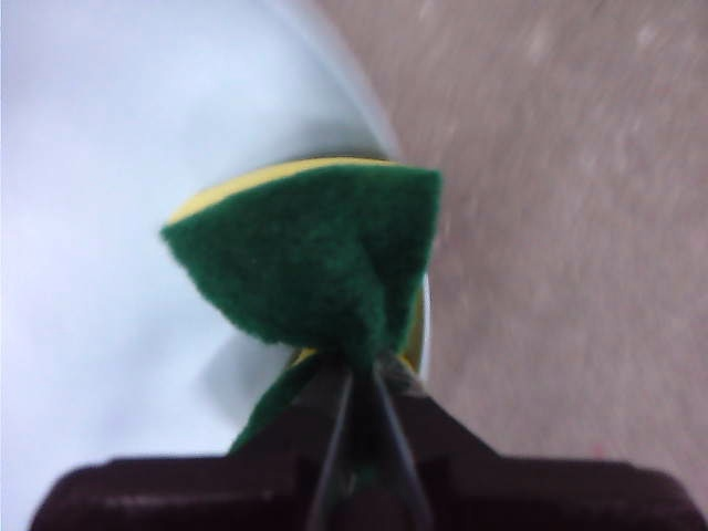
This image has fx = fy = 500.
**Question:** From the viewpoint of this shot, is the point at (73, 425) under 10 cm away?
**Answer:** No.

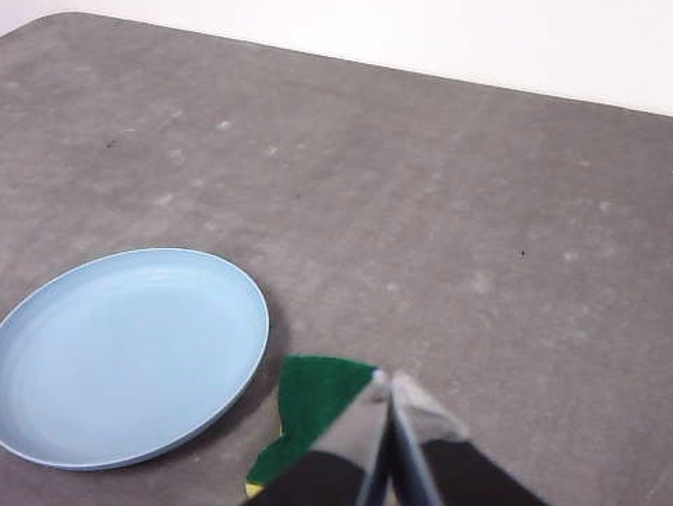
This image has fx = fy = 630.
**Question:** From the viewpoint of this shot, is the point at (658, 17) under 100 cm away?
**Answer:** Yes.

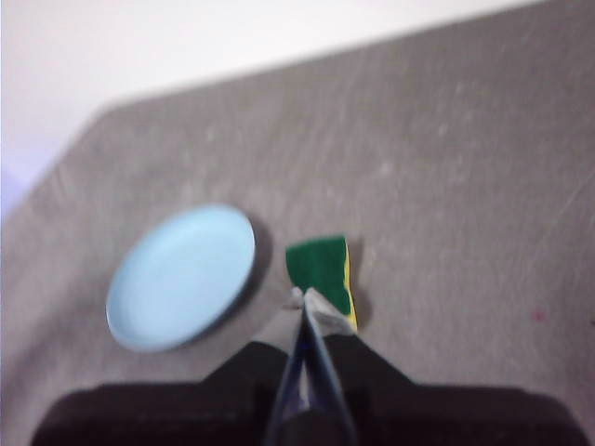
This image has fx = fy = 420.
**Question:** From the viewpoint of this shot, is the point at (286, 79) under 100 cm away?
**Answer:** Yes.

